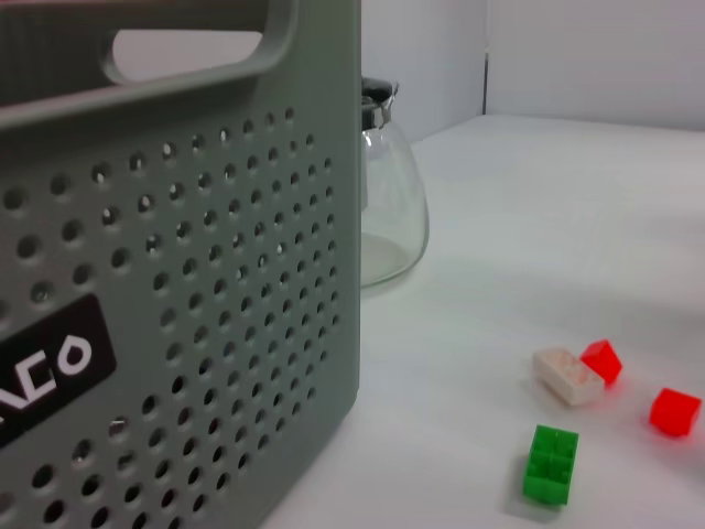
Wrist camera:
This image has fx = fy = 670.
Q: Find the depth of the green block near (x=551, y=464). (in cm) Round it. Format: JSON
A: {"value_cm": 25}
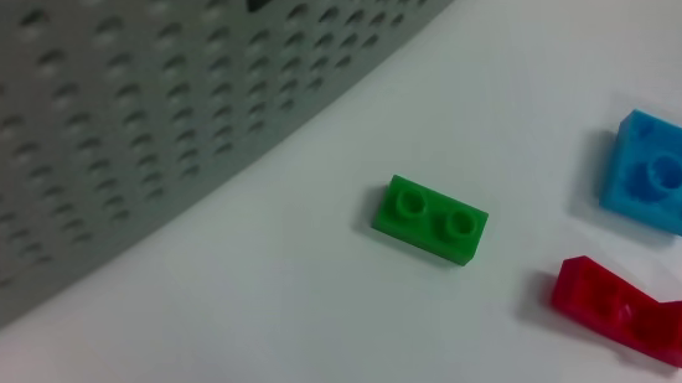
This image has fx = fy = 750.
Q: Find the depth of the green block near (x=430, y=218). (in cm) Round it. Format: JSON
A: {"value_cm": 23}
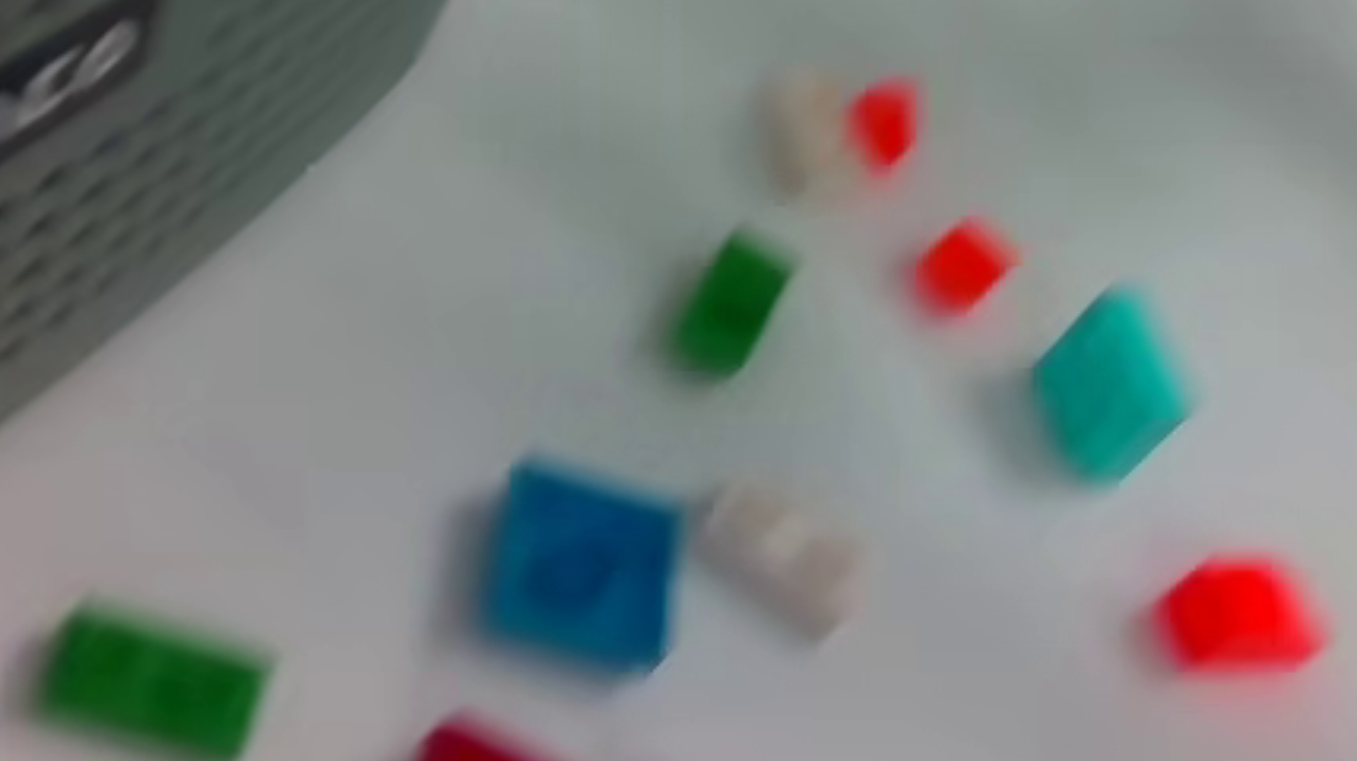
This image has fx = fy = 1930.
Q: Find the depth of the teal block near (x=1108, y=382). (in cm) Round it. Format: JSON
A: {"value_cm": 41}
